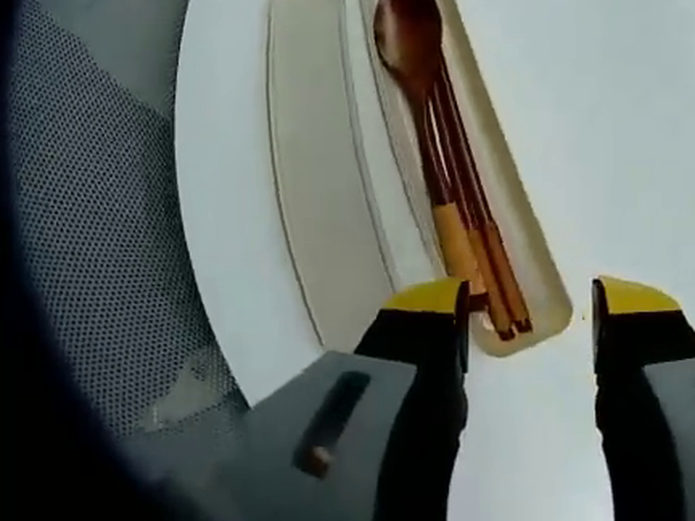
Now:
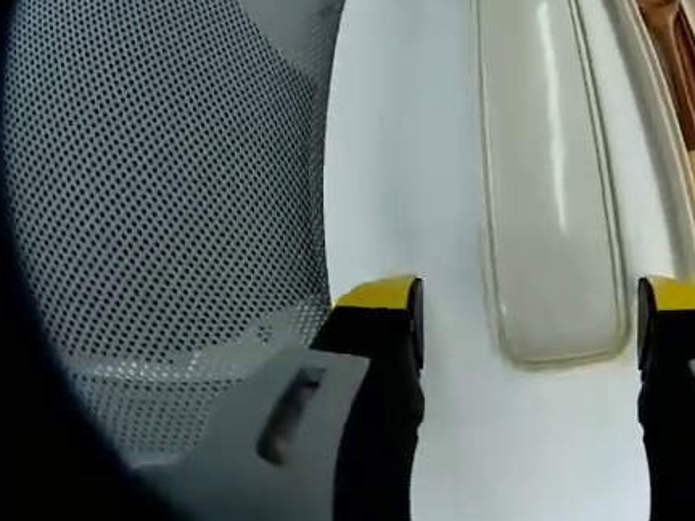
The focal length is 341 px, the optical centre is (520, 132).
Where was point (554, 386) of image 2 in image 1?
hidden
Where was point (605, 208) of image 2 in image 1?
[379, 255]
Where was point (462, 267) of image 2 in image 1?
[291, 311]
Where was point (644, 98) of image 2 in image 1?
[403, 156]
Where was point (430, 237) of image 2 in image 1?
[264, 290]
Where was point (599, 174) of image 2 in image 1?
[370, 228]
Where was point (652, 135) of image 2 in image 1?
[411, 189]
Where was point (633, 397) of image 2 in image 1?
hidden
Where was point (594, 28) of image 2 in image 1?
[360, 92]
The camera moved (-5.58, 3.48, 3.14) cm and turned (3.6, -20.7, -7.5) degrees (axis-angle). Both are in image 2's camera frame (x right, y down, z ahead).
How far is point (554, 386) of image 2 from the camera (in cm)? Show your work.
In image 1: hidden, so can't triangulate
Depth by eye ~ 11.0 cm
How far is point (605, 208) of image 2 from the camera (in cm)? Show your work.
In image 1: (379, 255)
Lens distortion: too large to triangulate
Depth by eye ~ 13.4 cm
